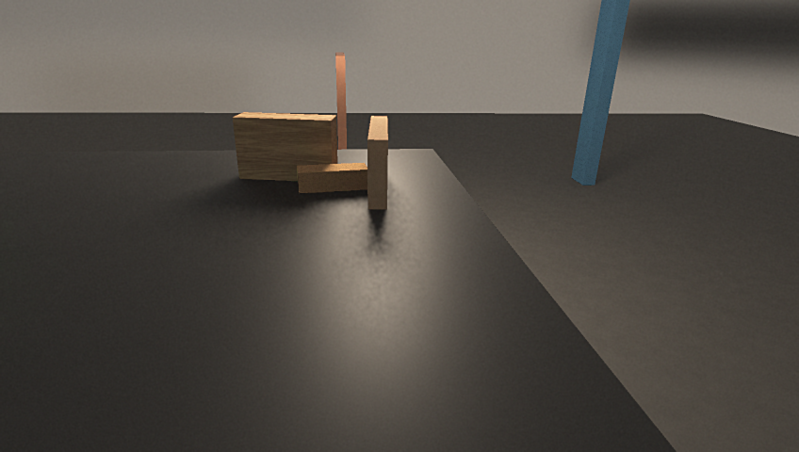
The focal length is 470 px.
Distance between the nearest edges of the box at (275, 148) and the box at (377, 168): 0.058 m
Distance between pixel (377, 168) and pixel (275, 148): 0.214 m
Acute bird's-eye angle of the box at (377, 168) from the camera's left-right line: 88 deg
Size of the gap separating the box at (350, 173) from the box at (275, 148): 0.005 m
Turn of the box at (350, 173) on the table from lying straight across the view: 14 deg
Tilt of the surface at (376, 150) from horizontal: 90 deg
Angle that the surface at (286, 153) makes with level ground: 90 deg
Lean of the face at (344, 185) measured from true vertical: 0 deg
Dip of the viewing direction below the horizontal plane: 23 deg
